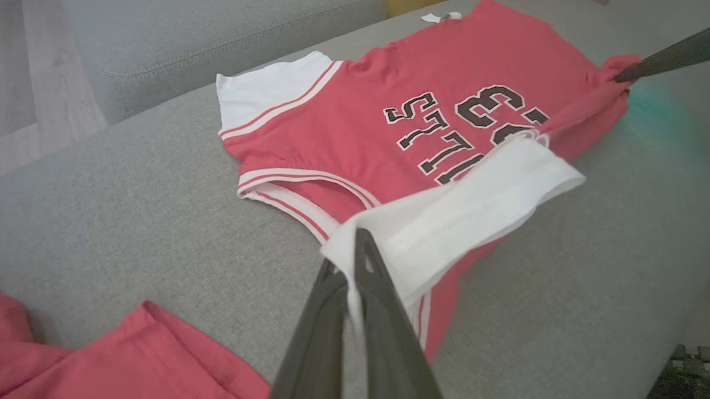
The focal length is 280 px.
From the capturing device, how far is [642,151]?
10.98 inches

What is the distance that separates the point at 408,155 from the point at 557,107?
6.84 inches

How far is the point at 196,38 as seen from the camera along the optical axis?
0.43m

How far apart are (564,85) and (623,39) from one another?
237 mm

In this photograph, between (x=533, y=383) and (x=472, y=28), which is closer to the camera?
(x=533, y=383)

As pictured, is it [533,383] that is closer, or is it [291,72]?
[533,383]

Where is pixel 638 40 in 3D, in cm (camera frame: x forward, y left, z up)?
(41.6, -43.6, 24.5)

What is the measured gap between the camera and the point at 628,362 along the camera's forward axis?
0.611 feet

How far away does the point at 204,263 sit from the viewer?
194 mm

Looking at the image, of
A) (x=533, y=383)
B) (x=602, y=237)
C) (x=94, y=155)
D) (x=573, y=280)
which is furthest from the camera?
(x=94, y=155)

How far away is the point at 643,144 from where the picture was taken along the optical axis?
0.28 meters

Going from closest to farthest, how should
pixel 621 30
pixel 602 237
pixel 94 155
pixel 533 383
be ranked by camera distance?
1. pixel 533 383
2. pixel 602 237
3. pixel 94 155
4. pixel 621 30

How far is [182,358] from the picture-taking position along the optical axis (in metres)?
0.15

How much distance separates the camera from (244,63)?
0.46m

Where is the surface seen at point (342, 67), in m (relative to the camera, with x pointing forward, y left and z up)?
(0.307, 0.013, 0.143)

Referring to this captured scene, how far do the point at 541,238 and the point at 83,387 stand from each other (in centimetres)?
31.4

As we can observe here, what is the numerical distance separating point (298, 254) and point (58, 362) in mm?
149

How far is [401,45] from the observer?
34.4 centimetres

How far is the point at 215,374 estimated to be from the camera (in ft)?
0.50

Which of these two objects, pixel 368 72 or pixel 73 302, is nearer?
pixel 73 302

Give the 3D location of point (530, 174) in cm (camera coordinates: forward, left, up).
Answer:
(11.9, -7.5, 1.1)

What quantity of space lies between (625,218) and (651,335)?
9.7 cm

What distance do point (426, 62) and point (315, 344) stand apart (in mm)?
339
